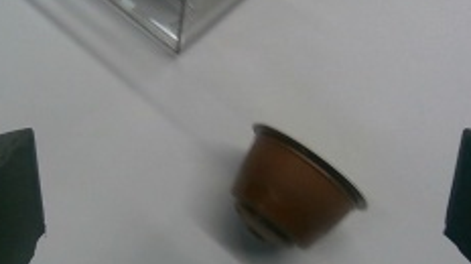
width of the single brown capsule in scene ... 0.040 m.
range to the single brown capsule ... 0.155 m.
